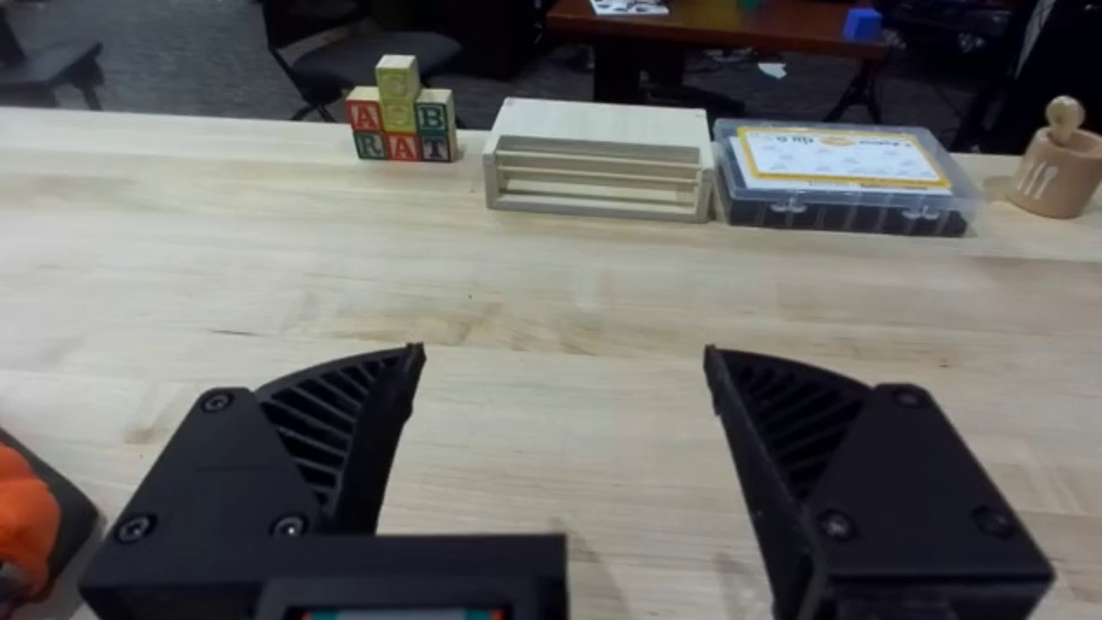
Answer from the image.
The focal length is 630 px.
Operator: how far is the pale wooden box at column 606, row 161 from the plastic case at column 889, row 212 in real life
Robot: 9.0 in
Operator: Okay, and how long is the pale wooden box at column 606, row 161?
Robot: 7.2 in
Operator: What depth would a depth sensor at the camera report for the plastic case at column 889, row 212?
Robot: 19.7 in
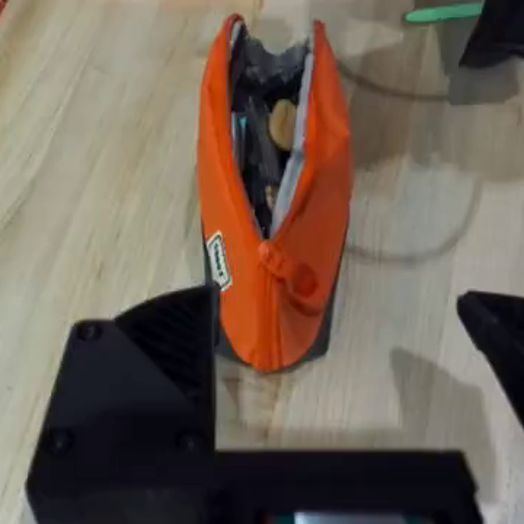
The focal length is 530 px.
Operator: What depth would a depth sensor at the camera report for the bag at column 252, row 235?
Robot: 11.1 in
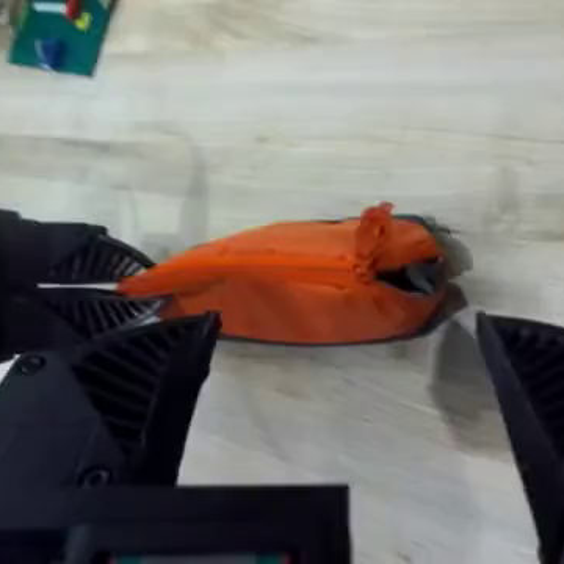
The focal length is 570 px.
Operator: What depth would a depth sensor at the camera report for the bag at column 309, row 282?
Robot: 13.3 in
